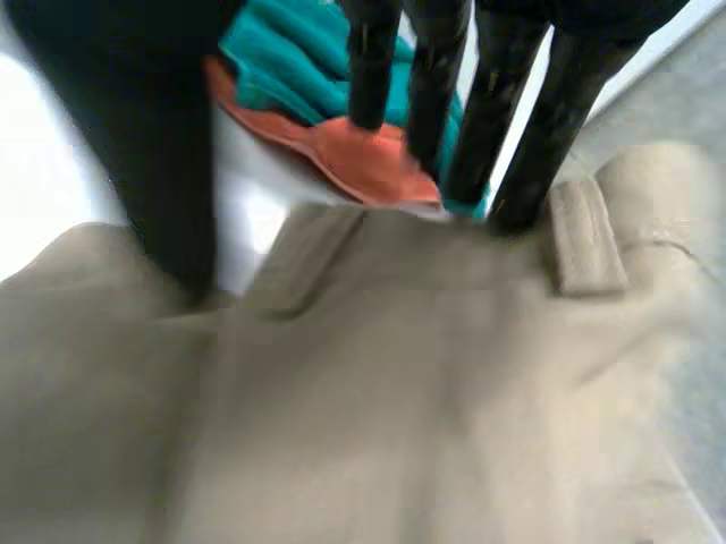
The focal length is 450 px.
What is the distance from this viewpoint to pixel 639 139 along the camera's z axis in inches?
26.94

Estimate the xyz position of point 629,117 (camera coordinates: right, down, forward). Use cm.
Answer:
(43.1, -24.2, 70.8)

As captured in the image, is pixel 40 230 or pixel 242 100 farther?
pixel 242 100

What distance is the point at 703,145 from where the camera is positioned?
0.61 metres

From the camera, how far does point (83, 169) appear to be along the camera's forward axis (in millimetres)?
212

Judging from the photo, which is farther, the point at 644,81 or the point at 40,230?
the point at 644,81

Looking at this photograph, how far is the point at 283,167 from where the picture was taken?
0.32 m

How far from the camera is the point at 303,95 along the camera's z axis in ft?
1.21

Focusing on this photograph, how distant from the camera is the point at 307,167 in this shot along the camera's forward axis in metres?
0.34

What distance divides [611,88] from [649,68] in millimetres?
60

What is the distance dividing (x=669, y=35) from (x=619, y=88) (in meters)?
0.10

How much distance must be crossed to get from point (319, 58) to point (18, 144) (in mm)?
256

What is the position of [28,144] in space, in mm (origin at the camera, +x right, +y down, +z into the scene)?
(-151, -57, 202)

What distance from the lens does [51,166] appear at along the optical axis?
0.20 meters

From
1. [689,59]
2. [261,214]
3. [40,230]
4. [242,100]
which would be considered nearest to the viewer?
[40,230]

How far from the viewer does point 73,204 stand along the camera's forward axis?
200 mm

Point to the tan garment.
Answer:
[398,375]

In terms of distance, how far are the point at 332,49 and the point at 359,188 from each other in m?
0.14
